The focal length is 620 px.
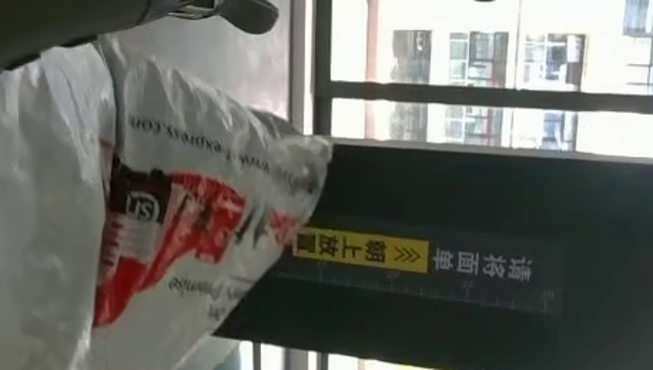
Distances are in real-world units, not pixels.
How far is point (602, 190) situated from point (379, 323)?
0.524 feet

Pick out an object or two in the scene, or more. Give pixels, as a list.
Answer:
- package [160,207]

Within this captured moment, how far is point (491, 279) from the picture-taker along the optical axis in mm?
380

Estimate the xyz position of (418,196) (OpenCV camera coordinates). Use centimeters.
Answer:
(5.7, 0.6, 38.2)

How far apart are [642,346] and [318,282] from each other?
20.0 cm

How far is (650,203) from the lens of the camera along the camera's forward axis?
351mm

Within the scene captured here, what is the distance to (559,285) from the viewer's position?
1.219 ft

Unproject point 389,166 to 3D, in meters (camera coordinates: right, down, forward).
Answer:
(0.040, -0.012, 0.384)

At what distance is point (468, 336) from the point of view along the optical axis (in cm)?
39.0

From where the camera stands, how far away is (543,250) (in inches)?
14.56

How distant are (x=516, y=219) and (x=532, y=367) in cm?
9.4

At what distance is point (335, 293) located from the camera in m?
0.405

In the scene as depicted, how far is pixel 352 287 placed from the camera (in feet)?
1.317

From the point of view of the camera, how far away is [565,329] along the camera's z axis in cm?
37.6
